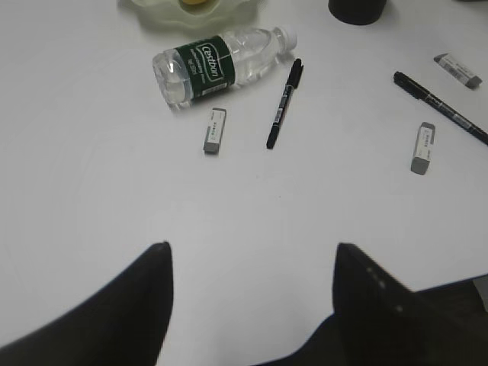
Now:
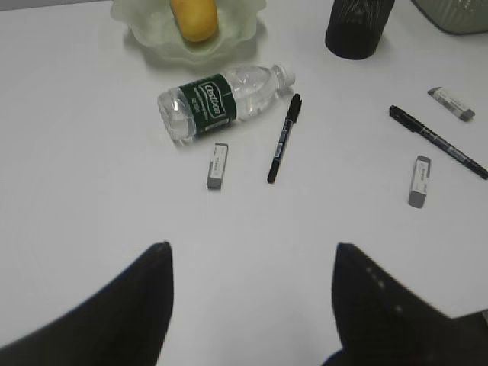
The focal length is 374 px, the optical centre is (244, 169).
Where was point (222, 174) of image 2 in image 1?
[219, 139]
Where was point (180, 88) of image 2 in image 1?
[176, 49]
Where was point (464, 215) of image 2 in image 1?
[468, 182]
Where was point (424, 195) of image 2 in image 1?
[427, 162]
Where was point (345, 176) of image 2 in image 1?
[347, 143]
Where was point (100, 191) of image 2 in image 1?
[93, 155]
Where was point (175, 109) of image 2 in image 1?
[171, 71]
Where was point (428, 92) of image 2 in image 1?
[434, 59]
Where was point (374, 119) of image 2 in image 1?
[377, 85]
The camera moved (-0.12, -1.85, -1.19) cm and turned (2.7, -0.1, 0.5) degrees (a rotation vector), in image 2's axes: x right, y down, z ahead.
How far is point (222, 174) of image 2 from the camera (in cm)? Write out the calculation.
Same point in image 1: (219, 139)
Lens distortion: small
Without the rotation = (219, 139) rotated by (-2.7, 0.1, -0.5) degrees = (220, 157)
Disparity in y = 157 − 174 = -17 px
Pixels from centre = 157 − 169 = -12 px
Depth = (focal length × move down − pixels from centre × move ahead) ÷ disparity = (374 × (-1.85) − (-12) × (-1.19)) ÷ (-17) = (-691.9 − 14.28) ÷ (-17) = -706.18 ÷ (-17) = 41.5 cm
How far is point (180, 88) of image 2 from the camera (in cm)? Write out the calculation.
Same point in image 1: (176, 49)
Lens distortion: small
Without the rotation = (176, 49) rotated by (-2.7, 0.1, -0.5) degrees = (177, 69)
Disparity in y = 69 − 88 = -19 px
Pixels from centre = 69 − 169 = -100 px
Depth = (focal length × move down − pixels from centre × move ahead) ÷ disparity = (374 × (-1.85) − (-100) × (-1.19)) ÷ (-19) = (-691.9 − 119) ÷ (-19) = -810.9 ÷ (-19) = 42.7 cm
